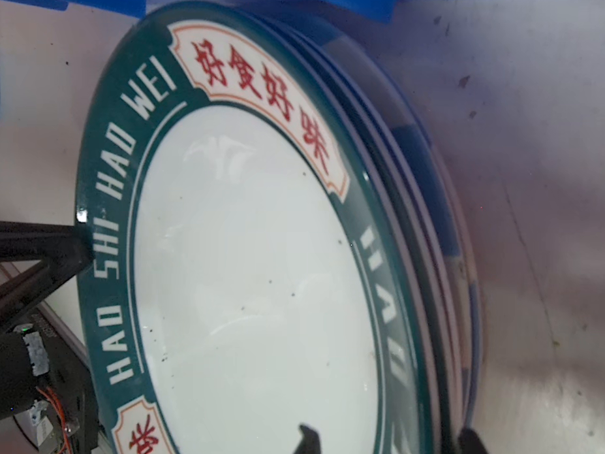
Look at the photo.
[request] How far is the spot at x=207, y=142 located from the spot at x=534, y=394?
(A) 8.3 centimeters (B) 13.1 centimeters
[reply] B
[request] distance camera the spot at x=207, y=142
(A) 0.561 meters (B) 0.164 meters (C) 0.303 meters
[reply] B
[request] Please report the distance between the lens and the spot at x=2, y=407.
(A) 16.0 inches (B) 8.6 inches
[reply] A
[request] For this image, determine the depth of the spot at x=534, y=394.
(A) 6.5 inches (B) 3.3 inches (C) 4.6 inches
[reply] C
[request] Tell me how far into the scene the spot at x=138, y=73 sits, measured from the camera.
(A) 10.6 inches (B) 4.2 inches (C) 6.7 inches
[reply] C
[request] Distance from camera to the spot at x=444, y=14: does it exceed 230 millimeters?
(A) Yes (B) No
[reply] B
